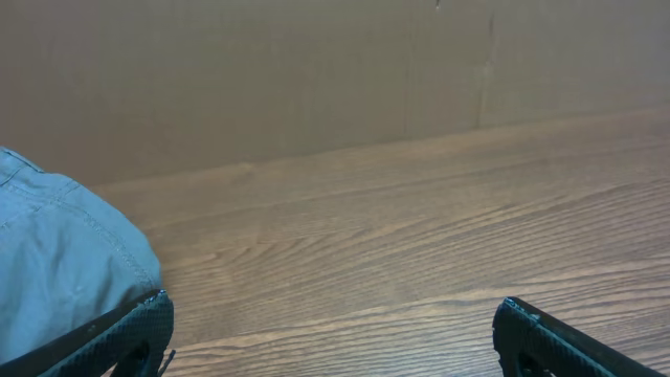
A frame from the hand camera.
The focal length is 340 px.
Q: Does the spot at pixel (638, 16) fall at a range of less than 100 cm from the camera? (Y/N)
A: Y
Q: What depth does the camera see the spot at pixel (75, 360) at?
A: 6.1 cm
Q: What depth does the camera see the spot at pixel (383, 59) at?
A: 55.7 cm
Q: How far into the scene is the spot at pixel (385, 318), counting from the camera?
A: 29.4 cm
Q: In this picture, how far from the camera is the spot at pixel (307, 32)?
A: 51.6 cm
Q: Taking depth into account, what's the distance between the spot at pixel (385, 318) and the spot at pixel (111, 252)?
A: 25.0 cm
Q: Estimate how far the spot at pixel (75, 360) lies from the spot at pixel (506, 200) in the physical scene.
A: 45.7 cm
